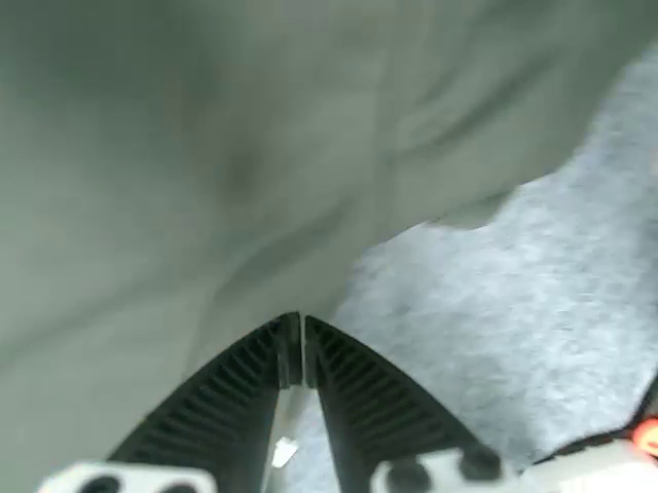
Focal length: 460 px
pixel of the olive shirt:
column 207, row 154
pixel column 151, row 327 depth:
20 centimetres
